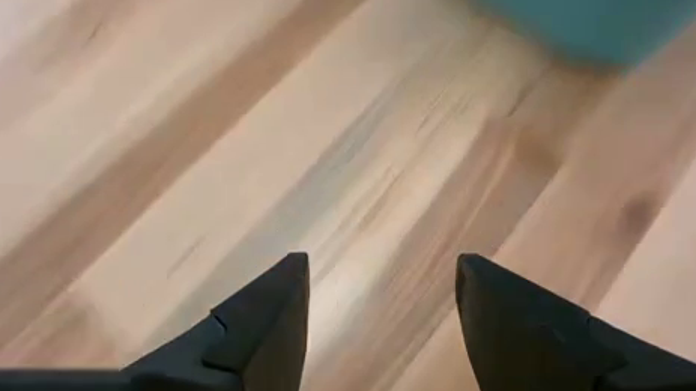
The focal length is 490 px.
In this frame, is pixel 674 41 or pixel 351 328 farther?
pixel 674 41

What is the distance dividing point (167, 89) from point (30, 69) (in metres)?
0.079

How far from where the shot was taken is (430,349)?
0.196 meters

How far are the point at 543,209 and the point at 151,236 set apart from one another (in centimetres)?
17.6

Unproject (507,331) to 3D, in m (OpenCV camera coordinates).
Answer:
(0.026, 0.022, 0.080)

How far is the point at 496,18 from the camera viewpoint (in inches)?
9.99

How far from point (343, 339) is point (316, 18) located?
166mm

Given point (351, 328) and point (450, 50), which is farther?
point (450, 50)

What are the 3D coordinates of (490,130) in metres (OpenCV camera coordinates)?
(0.068, -0.031, 0.232)

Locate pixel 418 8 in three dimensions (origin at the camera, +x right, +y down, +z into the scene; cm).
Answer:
(3.8, -10.0, 26.1)

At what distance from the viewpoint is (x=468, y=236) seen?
0.698ft

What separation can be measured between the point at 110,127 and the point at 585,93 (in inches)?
9.24

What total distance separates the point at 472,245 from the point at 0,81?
0.257m

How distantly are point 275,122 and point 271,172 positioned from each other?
2.7 cm

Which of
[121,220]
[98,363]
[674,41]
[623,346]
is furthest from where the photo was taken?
[674,41]

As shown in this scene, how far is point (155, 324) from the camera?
20.3 cm

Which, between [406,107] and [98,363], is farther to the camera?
[406,107]

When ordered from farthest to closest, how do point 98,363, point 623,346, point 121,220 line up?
point 121,220 → point 98,363 → point 623,346

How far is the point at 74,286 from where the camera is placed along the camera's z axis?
21.1 centimetres

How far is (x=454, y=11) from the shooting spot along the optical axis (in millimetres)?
259

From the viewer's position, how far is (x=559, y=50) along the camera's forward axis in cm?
23.8

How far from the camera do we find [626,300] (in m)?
0.201

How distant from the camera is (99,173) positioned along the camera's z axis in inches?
9.10
